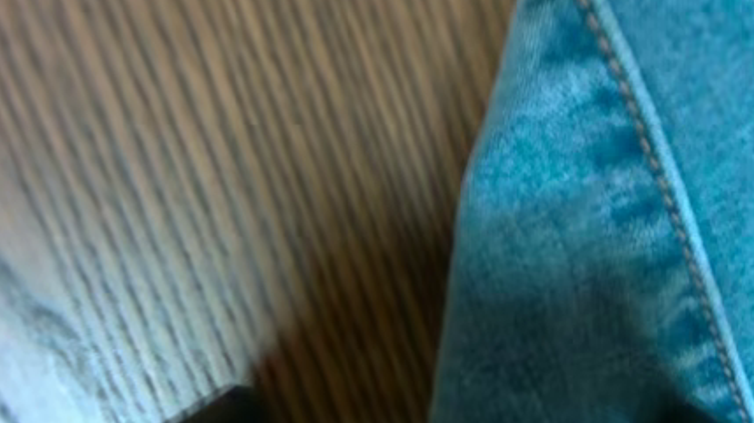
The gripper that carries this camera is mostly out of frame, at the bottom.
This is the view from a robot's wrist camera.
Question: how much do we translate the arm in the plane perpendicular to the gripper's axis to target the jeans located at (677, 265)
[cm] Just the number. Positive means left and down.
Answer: -3.5, -2.5

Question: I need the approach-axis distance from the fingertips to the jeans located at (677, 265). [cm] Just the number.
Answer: 0.7

